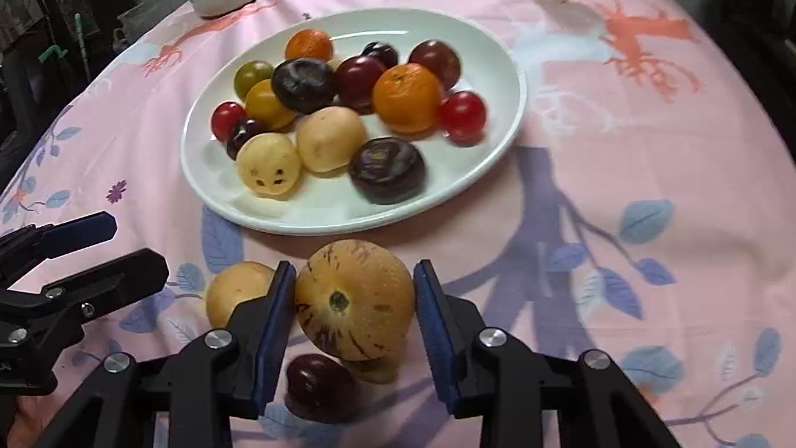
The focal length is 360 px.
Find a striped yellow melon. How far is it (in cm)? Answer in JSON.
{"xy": [355, 305], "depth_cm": 10.7}
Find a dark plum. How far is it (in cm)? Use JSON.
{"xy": [319, 385], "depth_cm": 13.0}
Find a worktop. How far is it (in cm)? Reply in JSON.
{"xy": [654, 161], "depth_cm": 17.9}
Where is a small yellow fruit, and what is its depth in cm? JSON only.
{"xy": [380, 371], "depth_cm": 14.2}
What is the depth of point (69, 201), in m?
0.28
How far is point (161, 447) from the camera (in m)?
0.12
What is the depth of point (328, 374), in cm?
13.4
